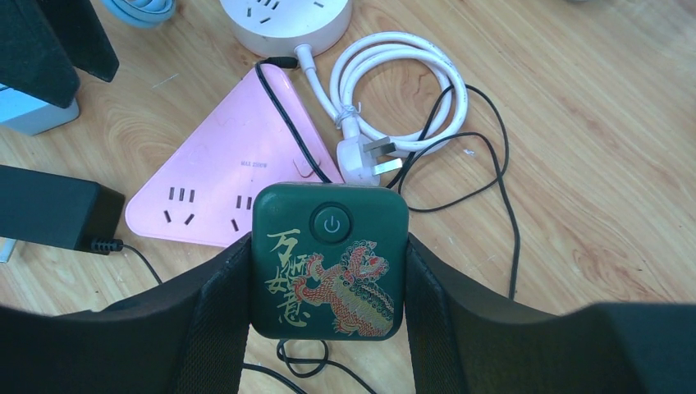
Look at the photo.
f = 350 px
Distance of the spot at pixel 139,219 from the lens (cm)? 21.2
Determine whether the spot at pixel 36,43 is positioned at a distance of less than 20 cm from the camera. yep
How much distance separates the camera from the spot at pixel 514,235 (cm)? 24.5
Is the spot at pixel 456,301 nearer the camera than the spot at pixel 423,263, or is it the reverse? spot at pixel 456,301
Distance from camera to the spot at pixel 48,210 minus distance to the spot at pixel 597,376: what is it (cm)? 17.5
